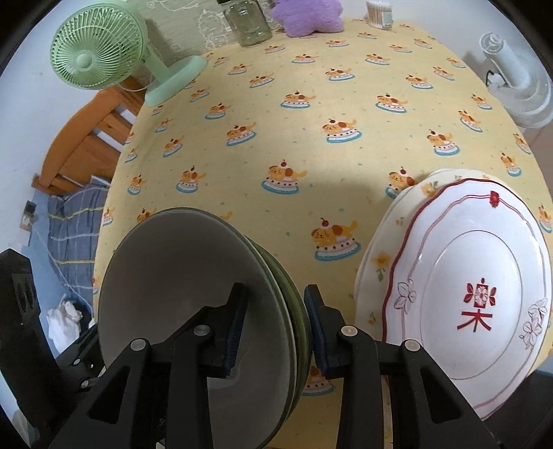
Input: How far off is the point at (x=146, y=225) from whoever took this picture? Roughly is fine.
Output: It's about 10 cm away.
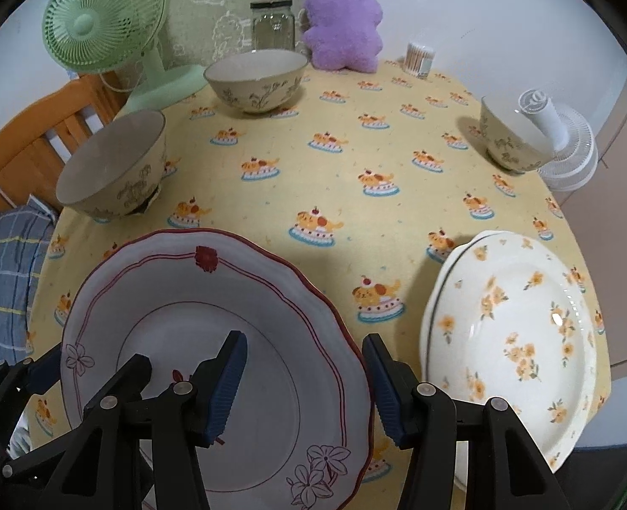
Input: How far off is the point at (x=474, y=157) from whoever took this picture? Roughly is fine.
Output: It's about 28 cm away.
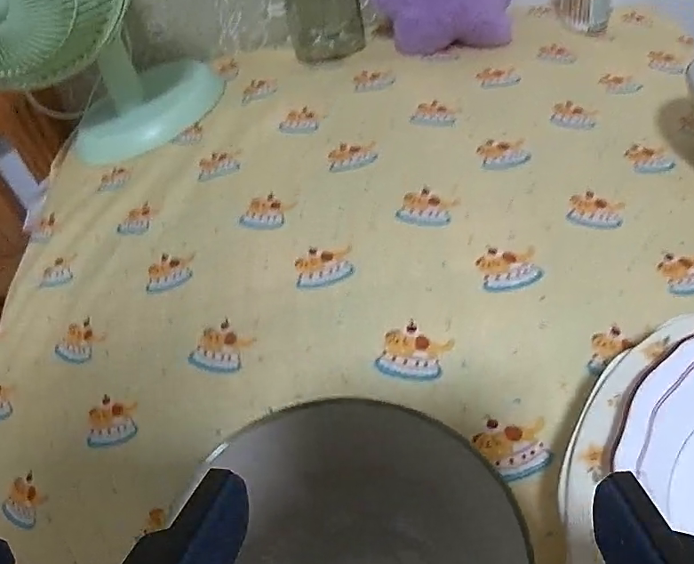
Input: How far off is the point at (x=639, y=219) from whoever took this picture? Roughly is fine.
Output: It's about 33 cm away.
